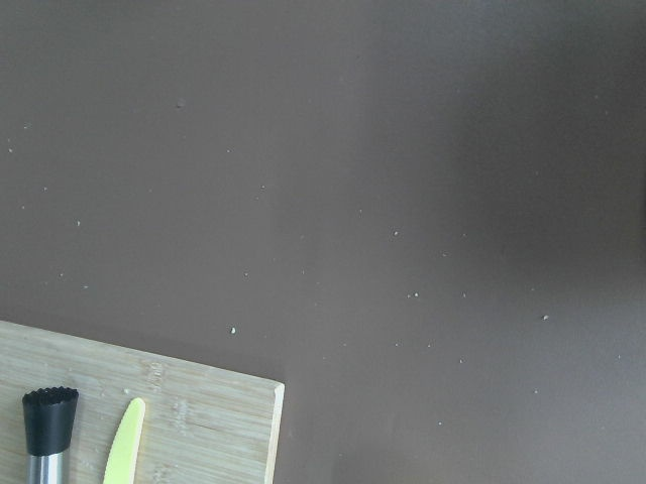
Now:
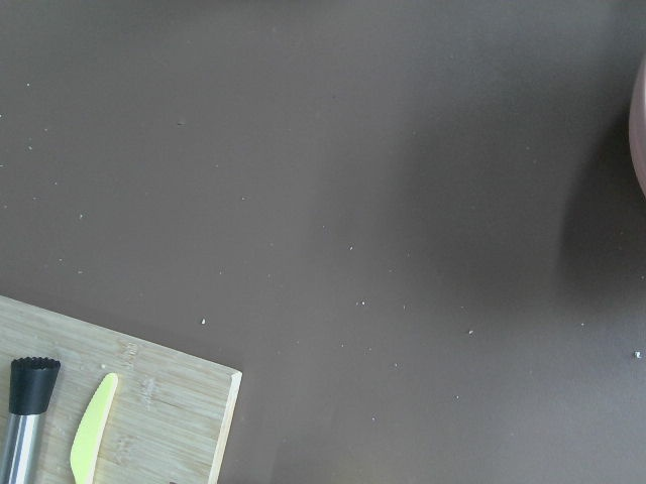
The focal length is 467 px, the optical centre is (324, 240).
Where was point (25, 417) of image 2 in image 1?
[47, 458]
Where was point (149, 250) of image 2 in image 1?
[162, 255]
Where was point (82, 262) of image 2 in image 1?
[87, 275]
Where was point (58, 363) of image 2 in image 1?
[75, 392]
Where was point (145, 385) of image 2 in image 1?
[177, 408]
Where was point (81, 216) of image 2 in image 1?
[78, 223]
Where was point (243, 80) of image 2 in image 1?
[248, 47]
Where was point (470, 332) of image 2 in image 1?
[545, 317]
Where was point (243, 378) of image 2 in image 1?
[286, 390]
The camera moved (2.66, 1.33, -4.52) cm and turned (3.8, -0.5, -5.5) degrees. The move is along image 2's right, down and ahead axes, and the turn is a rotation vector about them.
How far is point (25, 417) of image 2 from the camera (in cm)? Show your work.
Same point in image 1: (47, 458)
Lens distortion: small
With the camera's turn undone = (47, 458) rotated by (-3.8, 0.5, 5.5) degrees = (22, 467)
Shift in y = 467 - 417 = 50 px
Pixels from centre = 467 - 240 = 227 px
Depth = (focal length · move down - pixels from centre · move ahead) / shift = (467 · 1.33 - 227 · (-4.52)) / 50 = (621.11 - (-1026.04)) / 50 = 1647.15 / 50 = 32.9 cm
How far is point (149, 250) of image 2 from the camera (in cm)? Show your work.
Same point in image 1: (162, 255)
Lens distortion: small
With the camera's turn undone = (162, 255) rotated by (-3.8, 0.5, 5.5) degrees = (164, 271)
Shift in y = 271 - 250 = 21 px
Pixels from centre = 271 - 240 = 31 px
Depth = (focal length · move down - pixels from centre · move ahead) / shift = (467 · 1.33 - 31 · (-4.52)) / 21 = (621.11 - (-140.12)) / 21 = 761.23 / 21 = 36.2 cm
